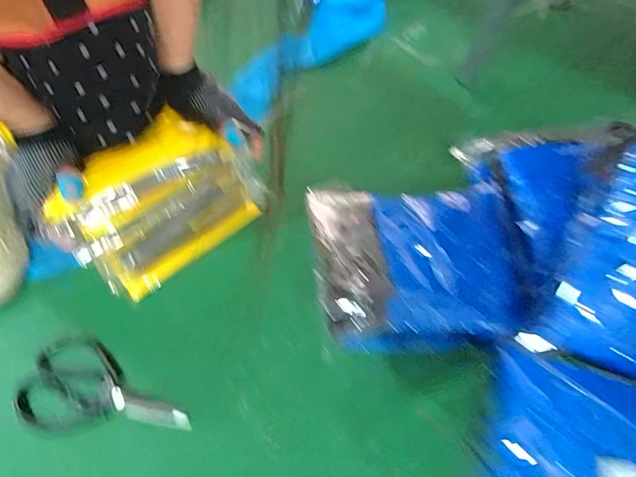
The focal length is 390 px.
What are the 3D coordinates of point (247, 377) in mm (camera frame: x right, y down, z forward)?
(-85, 167, 460)

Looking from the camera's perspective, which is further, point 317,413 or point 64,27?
point 317,413

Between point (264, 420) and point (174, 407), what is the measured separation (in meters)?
0.104

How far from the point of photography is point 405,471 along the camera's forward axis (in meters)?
0.409

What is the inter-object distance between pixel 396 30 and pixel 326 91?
0.190m

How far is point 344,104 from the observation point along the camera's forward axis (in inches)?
30.33

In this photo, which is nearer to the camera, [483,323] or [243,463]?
[243,463]

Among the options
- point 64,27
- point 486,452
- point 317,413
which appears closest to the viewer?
point 64,27

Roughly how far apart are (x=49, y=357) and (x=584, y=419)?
0.588 meters

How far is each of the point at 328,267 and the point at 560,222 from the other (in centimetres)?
28.4

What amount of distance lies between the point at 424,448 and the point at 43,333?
47.3 cm

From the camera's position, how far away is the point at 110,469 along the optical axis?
39.8 cm

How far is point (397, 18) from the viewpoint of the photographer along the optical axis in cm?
80.4

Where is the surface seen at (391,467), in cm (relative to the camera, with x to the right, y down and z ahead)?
(7.6, 24.0, 41.2)

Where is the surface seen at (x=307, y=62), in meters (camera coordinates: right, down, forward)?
(-0.023, -0.365, 0.802)

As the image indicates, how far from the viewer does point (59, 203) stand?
0.367 m

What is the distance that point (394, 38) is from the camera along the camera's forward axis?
79.5 cm

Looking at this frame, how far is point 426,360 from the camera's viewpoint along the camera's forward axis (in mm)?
457

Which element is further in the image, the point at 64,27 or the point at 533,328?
the point at 533,328

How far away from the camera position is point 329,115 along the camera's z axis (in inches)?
30.06

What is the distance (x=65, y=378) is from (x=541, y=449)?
0.518m

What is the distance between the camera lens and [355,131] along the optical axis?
0.739 metres

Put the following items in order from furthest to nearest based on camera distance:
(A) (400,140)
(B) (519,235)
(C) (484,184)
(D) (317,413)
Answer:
1. (A) (400,140)
2. (C) (484,184)
3. (B) (519,235)
4. (D) (317,413)
